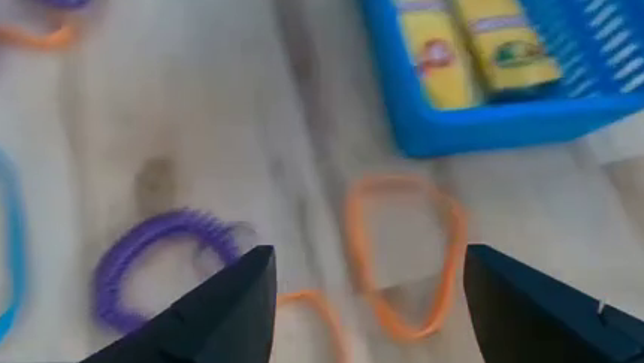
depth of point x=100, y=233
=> 185 millimetres.
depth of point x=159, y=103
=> 211 millimetres.
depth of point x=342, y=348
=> 177 millimetres.
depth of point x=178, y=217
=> 181 millimetres.
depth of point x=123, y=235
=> 185 millimetres.
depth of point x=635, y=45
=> 193 millimetres.
